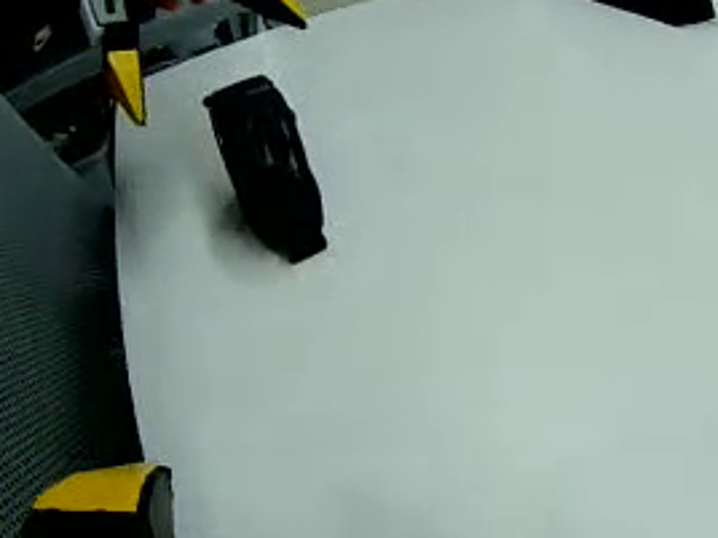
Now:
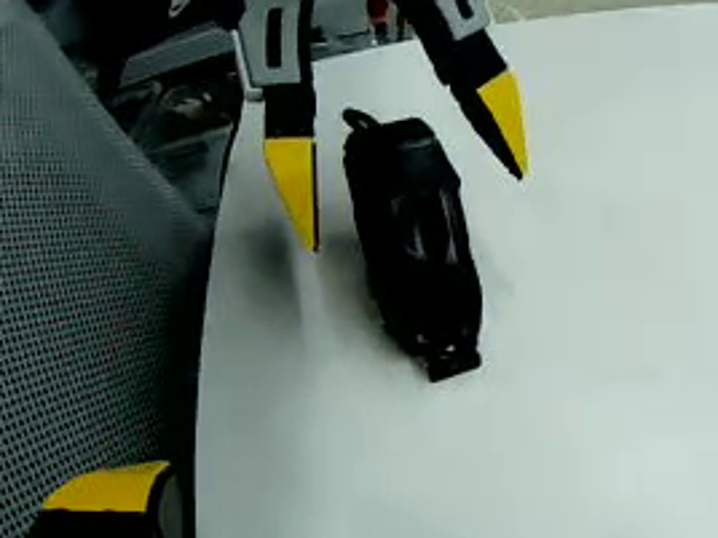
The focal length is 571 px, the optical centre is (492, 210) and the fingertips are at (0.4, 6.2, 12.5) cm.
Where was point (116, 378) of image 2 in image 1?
[58, 374]
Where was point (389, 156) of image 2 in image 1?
[239, 101]
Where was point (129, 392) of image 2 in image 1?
[69, 385]
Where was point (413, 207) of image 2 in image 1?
[261, 124]
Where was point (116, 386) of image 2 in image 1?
[58, 381]
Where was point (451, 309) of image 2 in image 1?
[299, 212]
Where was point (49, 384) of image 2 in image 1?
[4, 383]
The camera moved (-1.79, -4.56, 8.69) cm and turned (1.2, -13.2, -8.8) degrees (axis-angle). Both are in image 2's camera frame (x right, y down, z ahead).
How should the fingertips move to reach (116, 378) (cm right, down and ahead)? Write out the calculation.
Same point in image 1: (58, 374)
Lens distortion: too large to triangulate
Estimated depth ≈ 20.8 cm
Right of the camera ≈ -16.9 cm
Down from the camera ≈ 7.6 cm
From the fingertips = (right, down, depth) - fingertips = (-16.9, 7.6, 20.8) - (0.4, 6.2, 12.5) = (-17.3, 1.4, 8.3) cm
Between the fingers? no
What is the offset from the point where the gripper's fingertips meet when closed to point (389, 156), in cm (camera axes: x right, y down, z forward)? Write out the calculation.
Same point in image 1: (239, 101)
Lens distortion: too large to triangulate
Estimated depth ≈ 22.7 cm
Right of the camera = (x - centre x) × depth / focal length = (389 - 492) × 22.7 / 571 = -4.1 cm
Down from the camera = (y - centre y) × depth / focal length = (156 - 210) × 22.7 / 571 = -2.1 cm
From the fingertips = (right, down, depth) - fingertips = (-4.1, -2.1, 22.7) - (0.4, 6.2, 12.5) = (-4.5, -8.3, 10.2) cm
Between the fingers? no
